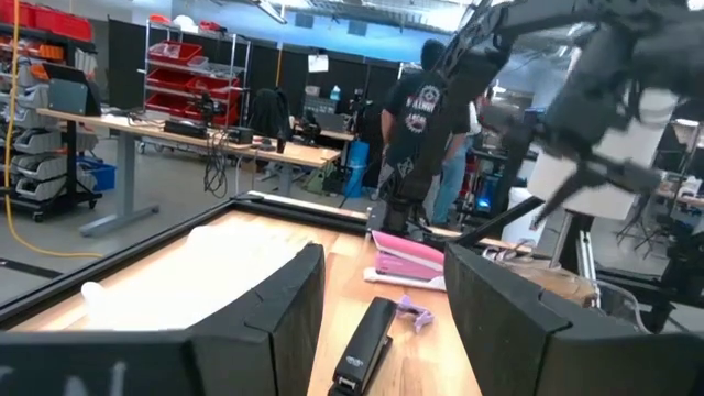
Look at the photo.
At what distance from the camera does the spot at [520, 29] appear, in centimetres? 46.7
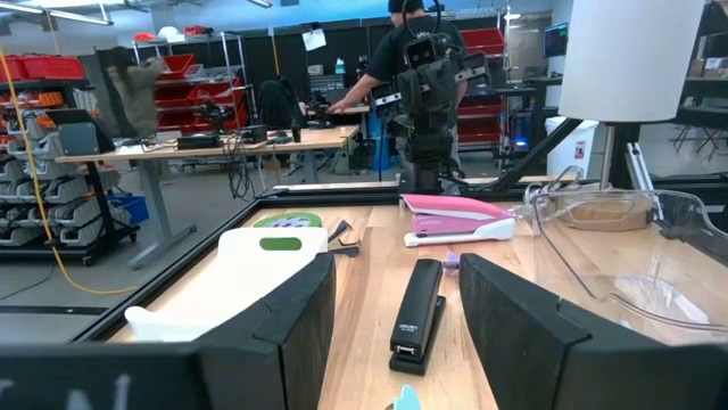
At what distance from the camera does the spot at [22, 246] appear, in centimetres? 278.8
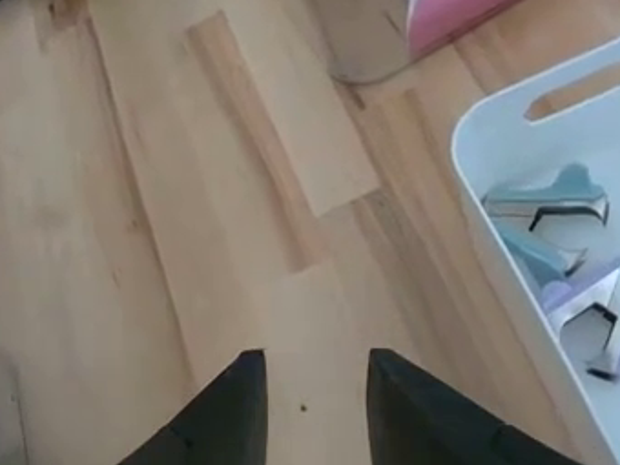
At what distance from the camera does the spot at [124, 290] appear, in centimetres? 34.3
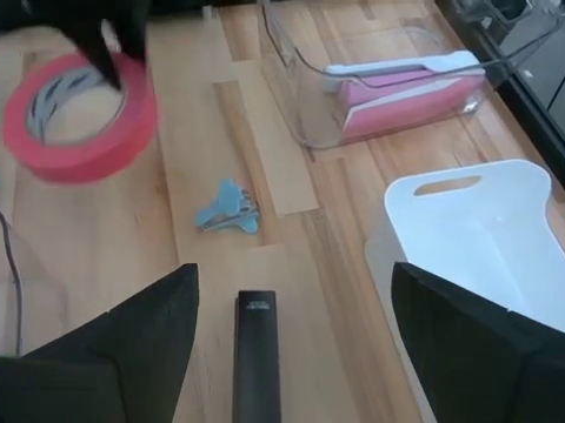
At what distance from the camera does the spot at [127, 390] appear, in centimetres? 5.9
